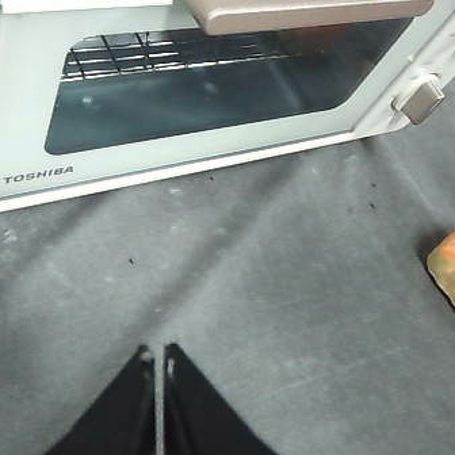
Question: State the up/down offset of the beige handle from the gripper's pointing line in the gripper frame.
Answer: Up 6.6 cm

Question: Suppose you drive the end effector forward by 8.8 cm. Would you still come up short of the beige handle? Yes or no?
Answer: Yes

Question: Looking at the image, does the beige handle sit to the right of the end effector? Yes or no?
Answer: Yes

